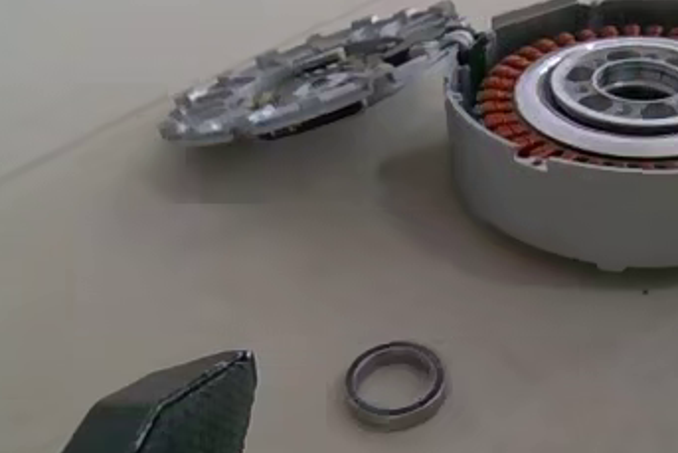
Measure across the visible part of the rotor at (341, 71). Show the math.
Actual span ≈ 8.8 cm
Endpoints: (163, 135), (469, 26)
Span in pixels = √((469 − 163)² + (135 − 26)²) = 325 px
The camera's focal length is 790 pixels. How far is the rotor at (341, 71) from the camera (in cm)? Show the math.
Distance from the camera = focal length × actual span / span in pixels = 790 × 8.8 / 325 = 21.4 cm
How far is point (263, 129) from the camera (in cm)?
20.1
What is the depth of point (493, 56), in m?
0.21
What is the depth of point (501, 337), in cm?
16.5
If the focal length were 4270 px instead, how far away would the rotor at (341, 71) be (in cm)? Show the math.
Distance from the camera = focal length × actual span / span in pixels = 4270 × 8.8 / 325 = 115.6 cm
